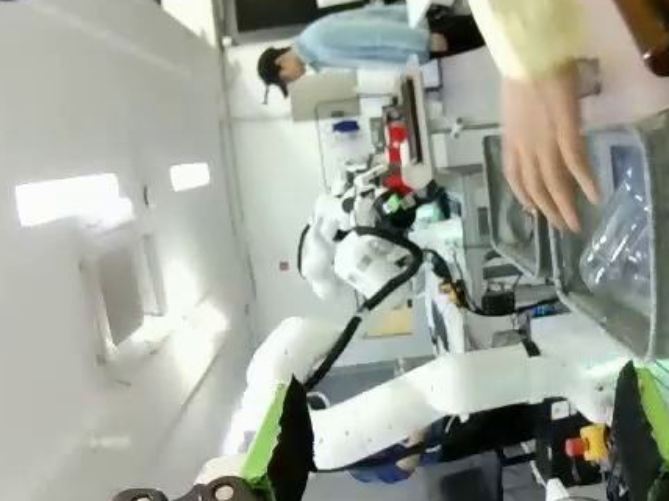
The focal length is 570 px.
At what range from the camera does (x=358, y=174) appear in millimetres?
1168

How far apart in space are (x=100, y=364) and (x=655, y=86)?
284.3cm

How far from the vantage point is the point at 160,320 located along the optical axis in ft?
12.099

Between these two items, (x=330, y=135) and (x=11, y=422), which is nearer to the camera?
(x=11, y=422)

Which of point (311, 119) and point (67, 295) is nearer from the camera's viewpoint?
point (67, 295)

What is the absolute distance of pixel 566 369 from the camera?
97.4cm

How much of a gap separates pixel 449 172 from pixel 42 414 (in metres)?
2.207

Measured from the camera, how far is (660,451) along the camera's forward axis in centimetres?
9.3

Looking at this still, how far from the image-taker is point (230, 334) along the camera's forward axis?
17.483 feet

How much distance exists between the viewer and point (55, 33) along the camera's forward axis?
2681 mm

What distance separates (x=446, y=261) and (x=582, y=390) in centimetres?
176.5

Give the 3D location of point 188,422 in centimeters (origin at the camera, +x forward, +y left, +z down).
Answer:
(381.5, 102.8, 121.5)

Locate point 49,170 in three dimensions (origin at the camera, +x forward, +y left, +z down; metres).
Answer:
(2.547, 1.403, -0.377)

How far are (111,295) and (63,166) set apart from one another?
0.791m

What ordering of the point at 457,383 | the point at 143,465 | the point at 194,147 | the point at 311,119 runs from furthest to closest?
1. the point at 311,119
2. the point at 194,147
3. the point at 143,465
4. the point at 457,383

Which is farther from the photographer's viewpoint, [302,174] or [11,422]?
[302,174]

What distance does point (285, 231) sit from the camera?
20.975 ft

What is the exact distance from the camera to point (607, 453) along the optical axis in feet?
3.331

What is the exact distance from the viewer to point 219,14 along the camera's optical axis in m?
6.105

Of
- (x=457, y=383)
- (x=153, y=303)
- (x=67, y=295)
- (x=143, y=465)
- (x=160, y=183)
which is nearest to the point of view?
(x=457, y=383)

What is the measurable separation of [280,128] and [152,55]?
226.2cm

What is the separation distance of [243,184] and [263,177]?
0.249 m

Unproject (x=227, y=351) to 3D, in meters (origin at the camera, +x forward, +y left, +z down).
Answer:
(5.082, 0.974, 0.928)
